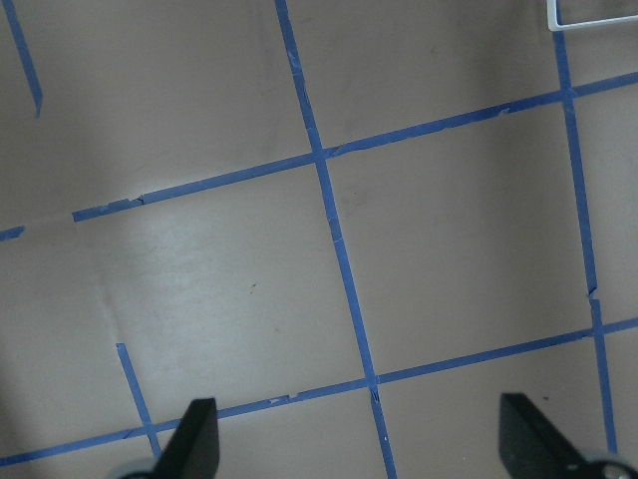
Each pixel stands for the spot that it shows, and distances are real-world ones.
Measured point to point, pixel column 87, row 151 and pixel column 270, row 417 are 12.8 in apart.
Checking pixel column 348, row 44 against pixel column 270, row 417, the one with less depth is pixel column 348, row 44.
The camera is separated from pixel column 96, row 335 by 18.7 in.
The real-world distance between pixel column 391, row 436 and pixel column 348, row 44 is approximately 15.7 in.
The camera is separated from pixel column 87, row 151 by 17.2 in.
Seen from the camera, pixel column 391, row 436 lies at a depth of 19.5 in.
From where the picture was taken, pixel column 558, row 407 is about 19.2 in away.
